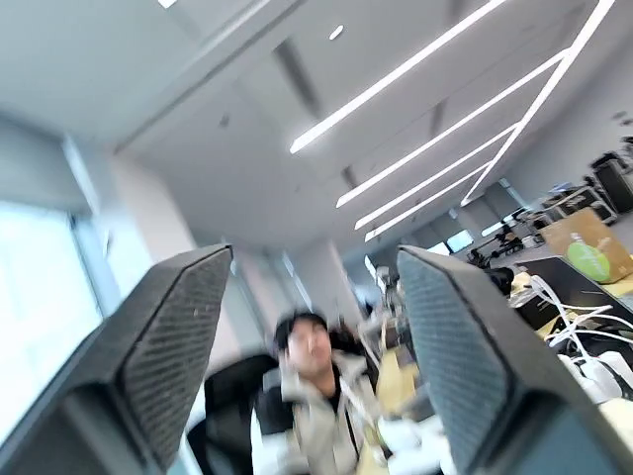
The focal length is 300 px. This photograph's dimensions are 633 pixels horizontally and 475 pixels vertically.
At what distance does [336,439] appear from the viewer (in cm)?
86.8

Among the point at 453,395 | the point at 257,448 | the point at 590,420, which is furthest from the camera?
the point at 257,448

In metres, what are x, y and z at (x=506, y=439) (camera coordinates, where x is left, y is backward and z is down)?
(-0.031, -0.049, 0.032)

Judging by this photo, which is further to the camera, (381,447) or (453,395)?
(381,447)

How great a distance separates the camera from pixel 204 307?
3.13 inches

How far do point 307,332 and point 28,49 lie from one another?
1.74 metres

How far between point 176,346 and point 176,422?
0.055 feet

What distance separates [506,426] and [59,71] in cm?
207.6

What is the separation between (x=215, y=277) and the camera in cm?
8.5

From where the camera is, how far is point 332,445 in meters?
0.85

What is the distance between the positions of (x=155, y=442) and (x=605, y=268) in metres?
1.48

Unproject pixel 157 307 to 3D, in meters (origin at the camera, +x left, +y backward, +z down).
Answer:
(0.033, -0.063, 0.013)

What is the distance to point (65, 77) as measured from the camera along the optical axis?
147.3 centimetres

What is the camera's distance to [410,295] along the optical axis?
0.09m

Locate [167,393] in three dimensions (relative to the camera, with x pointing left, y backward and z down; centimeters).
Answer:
(3.2, -6.5, 3.2)

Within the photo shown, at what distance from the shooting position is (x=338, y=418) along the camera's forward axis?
91.8cm

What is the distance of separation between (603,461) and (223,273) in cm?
8.6

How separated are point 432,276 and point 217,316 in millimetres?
61

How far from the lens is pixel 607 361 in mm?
516

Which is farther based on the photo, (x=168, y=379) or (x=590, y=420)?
(x=168, y=379)

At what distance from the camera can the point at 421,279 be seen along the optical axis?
79 millimetres

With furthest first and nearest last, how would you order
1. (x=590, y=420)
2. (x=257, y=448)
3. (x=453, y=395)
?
(x=257, y=448)
(x=453, y=395)
(x=590, y=420)

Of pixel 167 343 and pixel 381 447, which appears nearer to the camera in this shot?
pixel 167 343
